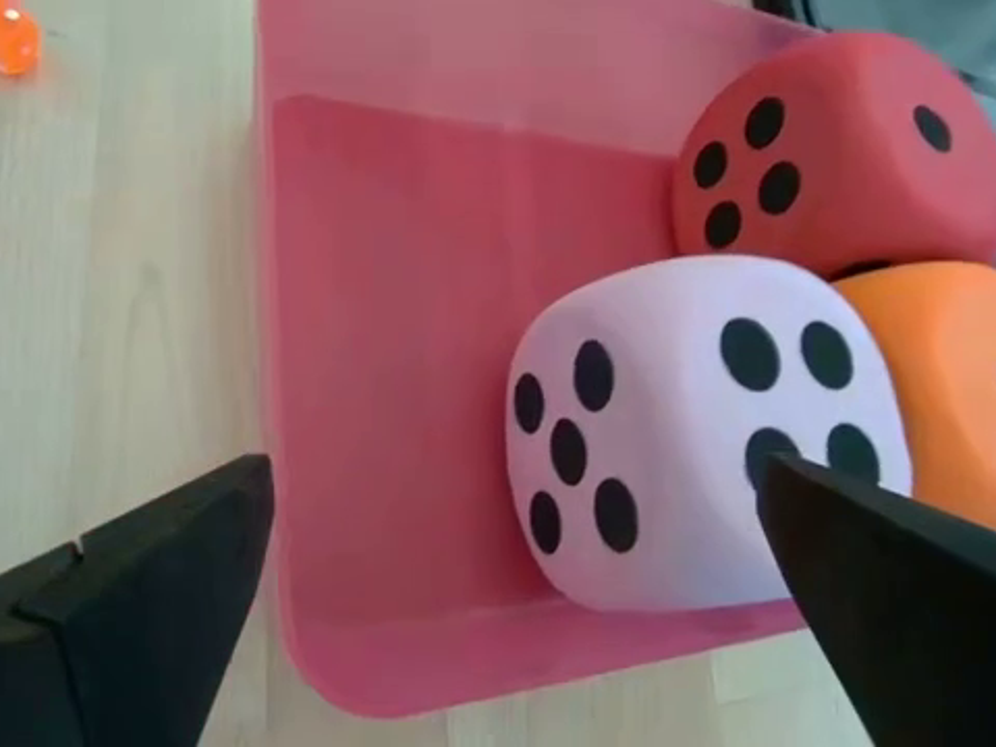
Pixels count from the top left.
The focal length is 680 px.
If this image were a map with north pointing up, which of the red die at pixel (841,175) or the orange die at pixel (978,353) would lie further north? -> The red die
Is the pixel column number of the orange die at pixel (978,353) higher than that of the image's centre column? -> Yes
